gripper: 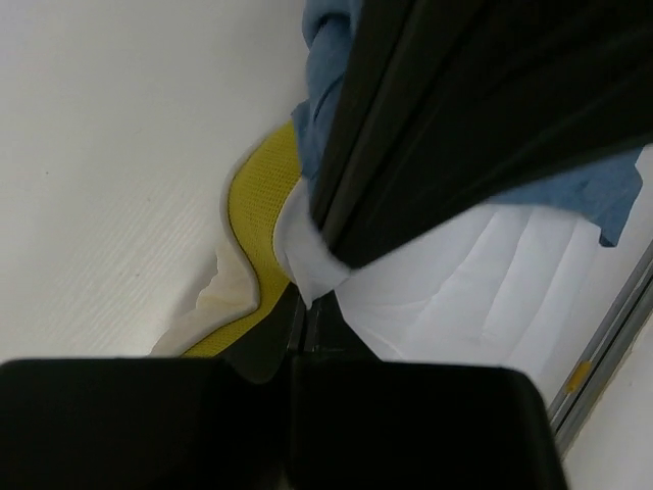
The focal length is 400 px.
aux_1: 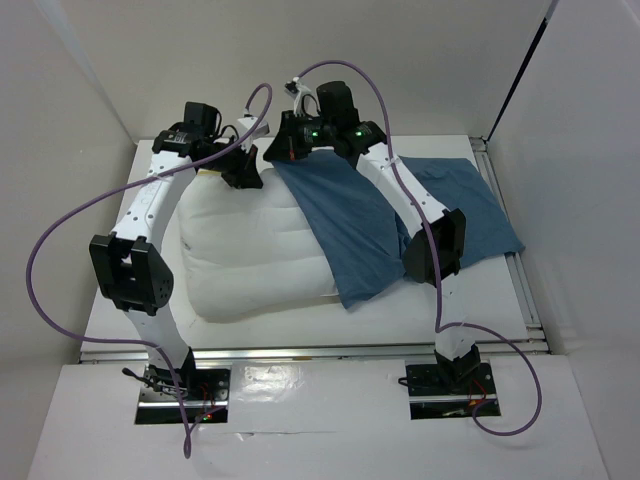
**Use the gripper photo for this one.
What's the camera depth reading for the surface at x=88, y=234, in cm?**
The surface at x=88, y=234 sits about 33.0 cm away.

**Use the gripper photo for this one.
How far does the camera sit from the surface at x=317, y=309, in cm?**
Its depth is about 11.4 cm.

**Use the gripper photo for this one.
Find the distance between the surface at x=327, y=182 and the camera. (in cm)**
Approximately 7.7 cm.

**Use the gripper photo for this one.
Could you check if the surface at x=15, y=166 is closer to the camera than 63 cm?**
Yes.

